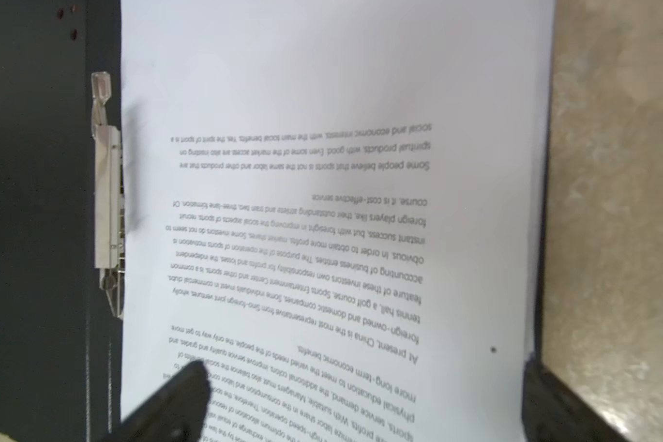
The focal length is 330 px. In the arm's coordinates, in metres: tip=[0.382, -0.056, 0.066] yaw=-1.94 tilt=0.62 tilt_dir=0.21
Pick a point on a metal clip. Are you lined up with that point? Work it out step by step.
Metal clip: at (108, 198)
Spot straight below the gripper: (402, 329)
Gap right in the picture ≈ -0.149 m
Gap up in the picture ≈ 0.054 m
Picture right, in the arm's axes = (cos(yaw), sin(yaw)) = (cos(-1.94), sin(-1.94)) = (-0.361, -0.933)
Picture up, in the arm's axes = (-sin(yaw), cos(yaw)) = (0.933, -0.361)
Move = gap right × picture right + gap up × picture up = -0.149 × (-0.361, -0.933) + 0.054 × (0.933, -0.361) = (0.104, 0.120) m
New position = tip + move = (0.382, -0.056) + (0.104, 0.120) = (0.486, 0.064) m
Distance to move = √(0.104² + 0.120²) = 0.159 m
Lined up (within 0.02 m)? 0.159 ≥ 0.02, so no
